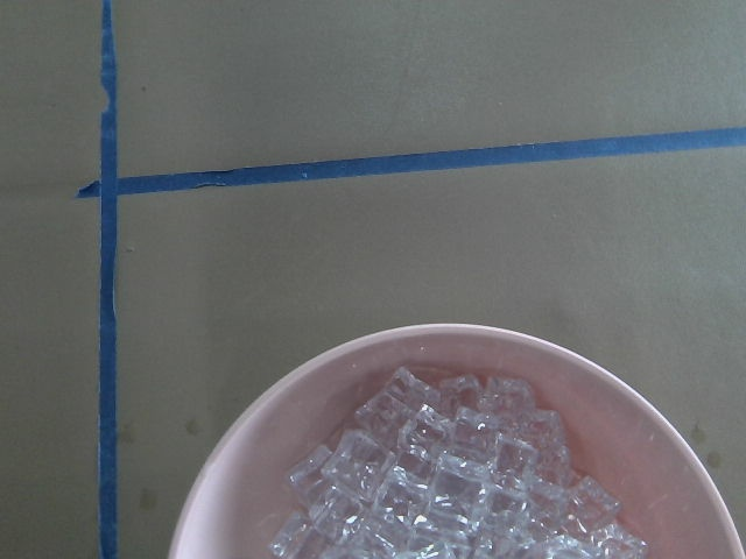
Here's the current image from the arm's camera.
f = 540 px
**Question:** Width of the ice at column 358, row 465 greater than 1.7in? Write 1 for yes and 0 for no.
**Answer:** 0

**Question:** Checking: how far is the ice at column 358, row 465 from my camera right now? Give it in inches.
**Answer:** Approximately 9.8in.

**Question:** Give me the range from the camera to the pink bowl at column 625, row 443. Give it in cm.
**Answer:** Approximately 21.5cm.

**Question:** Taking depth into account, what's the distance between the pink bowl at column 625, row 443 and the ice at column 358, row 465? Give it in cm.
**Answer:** Approximately 11.4cm.

